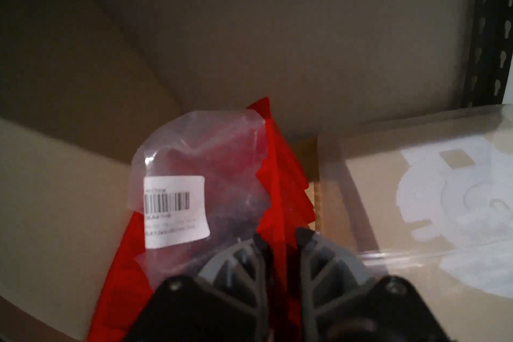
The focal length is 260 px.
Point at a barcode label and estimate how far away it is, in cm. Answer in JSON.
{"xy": [152, 204], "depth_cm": 12.1}
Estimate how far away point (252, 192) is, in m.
0.144
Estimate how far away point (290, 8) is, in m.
0.271
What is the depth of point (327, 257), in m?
0.099
